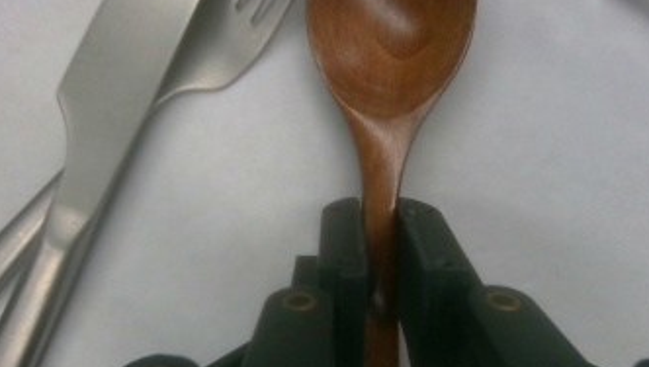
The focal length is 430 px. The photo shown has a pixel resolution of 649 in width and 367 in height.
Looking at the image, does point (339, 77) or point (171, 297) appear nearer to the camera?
point (339, 77)

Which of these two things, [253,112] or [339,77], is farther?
[253,112]

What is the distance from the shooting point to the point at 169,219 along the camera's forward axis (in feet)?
0.378

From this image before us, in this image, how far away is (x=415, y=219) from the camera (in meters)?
0.084

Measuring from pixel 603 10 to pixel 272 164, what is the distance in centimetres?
10.1

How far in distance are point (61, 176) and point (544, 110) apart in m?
0.129

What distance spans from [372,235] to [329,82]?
0.034 m

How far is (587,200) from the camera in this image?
112mm

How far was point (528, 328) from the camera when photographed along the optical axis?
6.0 centimetres

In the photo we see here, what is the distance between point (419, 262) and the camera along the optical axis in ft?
0.238

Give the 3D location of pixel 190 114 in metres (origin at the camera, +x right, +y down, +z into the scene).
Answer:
(-0.036, -0.019, 0.118)

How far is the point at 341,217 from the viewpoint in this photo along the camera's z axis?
0.089 meters

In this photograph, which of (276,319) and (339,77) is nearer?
(276,319)

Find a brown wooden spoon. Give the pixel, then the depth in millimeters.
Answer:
[393, 47], 89 millimeters

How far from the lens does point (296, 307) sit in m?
0.067

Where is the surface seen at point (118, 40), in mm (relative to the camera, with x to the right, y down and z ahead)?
(-51, -35, 107)

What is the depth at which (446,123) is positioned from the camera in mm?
115

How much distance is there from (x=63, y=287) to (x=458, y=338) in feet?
0.322
